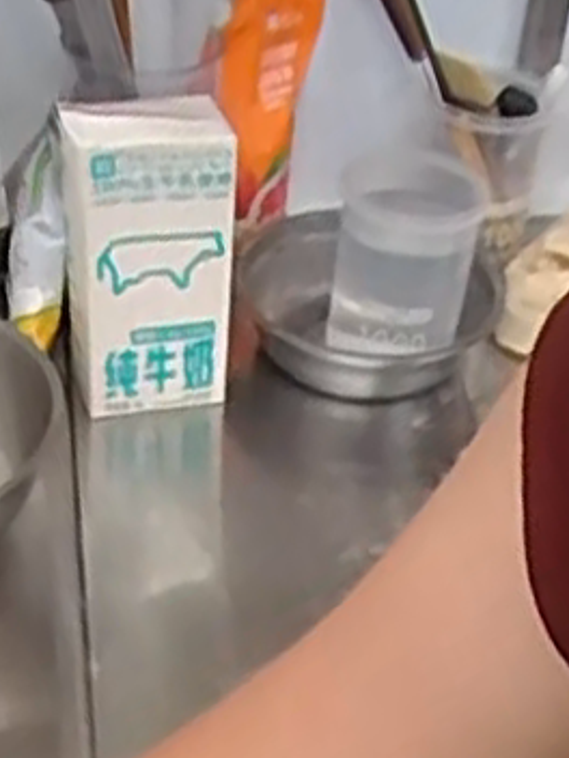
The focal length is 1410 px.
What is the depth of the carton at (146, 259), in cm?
88.2
